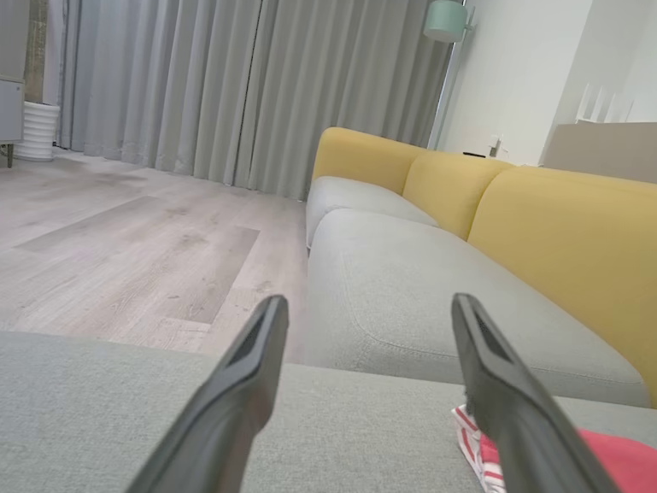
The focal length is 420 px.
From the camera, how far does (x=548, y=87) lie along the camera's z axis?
6.139 ft

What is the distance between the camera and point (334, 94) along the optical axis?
11.549ft

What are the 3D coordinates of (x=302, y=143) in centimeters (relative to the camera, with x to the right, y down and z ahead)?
(-21.9, -86.4, 359.8)

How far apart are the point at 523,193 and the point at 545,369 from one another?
0.863m

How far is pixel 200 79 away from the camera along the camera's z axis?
135.43 inches

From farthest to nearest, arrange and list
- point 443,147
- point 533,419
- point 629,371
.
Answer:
point 443,147 > point 629,371 > point 533,419

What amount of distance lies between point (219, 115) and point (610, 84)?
9.086 ft

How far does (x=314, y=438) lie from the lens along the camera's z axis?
0.995ft

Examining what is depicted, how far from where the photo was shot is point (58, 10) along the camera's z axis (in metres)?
3.257

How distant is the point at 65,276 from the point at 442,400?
1.308 m

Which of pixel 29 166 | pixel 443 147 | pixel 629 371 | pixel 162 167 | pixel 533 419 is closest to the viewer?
pixel 533 419

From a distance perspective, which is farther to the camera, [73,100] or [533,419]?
[73,100]

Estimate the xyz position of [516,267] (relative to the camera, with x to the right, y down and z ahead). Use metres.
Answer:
(0.582, 0.062, 1.250)

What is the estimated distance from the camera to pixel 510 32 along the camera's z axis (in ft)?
7.922

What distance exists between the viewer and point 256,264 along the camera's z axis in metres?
1.819

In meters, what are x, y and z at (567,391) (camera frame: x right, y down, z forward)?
(0.375, 0.228, 0.610)

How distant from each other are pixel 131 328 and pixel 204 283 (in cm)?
39.9

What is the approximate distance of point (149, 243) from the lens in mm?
1793

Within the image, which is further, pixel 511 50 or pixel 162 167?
pixel 162 167

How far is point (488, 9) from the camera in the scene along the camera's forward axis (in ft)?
9.438

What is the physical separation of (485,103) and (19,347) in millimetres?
2706

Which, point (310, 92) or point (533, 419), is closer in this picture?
point (533, 419)

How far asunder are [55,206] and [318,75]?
2228 millimetres
